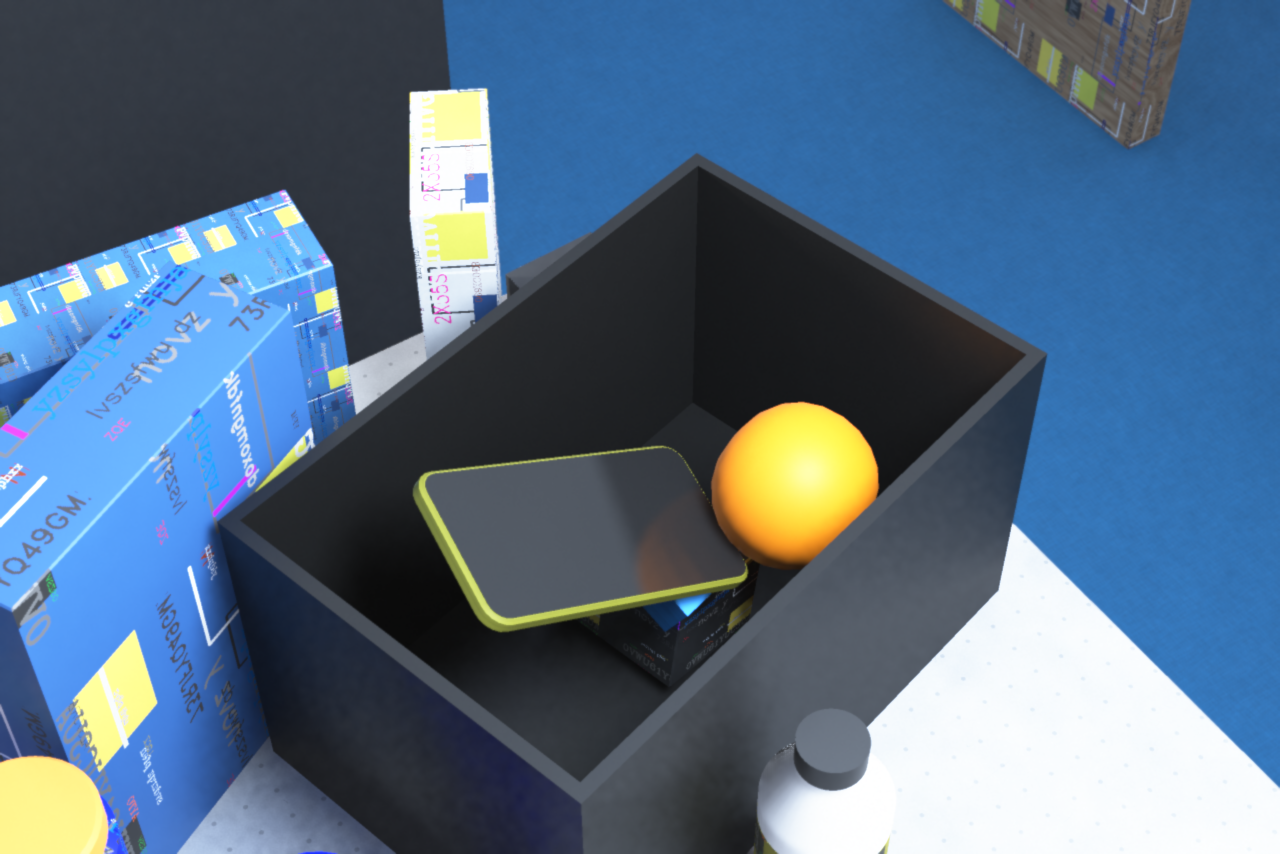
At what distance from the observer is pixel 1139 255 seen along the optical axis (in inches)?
100.18

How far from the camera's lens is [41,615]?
0.771 m

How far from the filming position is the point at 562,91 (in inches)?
108.40

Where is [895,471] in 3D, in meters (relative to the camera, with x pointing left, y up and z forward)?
(-0.125, -0.022, 1.028)

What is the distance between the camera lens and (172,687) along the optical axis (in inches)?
34.68

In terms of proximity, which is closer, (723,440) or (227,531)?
(227,531)

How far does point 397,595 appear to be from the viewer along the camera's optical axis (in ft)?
3.216

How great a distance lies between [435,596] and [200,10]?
20.13 inches

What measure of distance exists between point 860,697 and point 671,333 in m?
0.217

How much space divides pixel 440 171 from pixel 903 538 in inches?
10.86

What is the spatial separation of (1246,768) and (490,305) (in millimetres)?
413

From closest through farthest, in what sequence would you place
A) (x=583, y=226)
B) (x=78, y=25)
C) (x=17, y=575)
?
(x=17, y=575) → (x=78, y=25) → (x=583, y=226)

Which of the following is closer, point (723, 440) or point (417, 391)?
point (417, 391)

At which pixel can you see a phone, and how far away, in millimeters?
(577, 535), 884 millimeters

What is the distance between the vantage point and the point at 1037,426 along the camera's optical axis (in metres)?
2.362

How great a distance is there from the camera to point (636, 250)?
3.245 feet

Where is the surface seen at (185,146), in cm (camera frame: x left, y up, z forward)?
(30.4, 18.7, 140.2)

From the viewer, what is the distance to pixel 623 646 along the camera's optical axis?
0.996 m
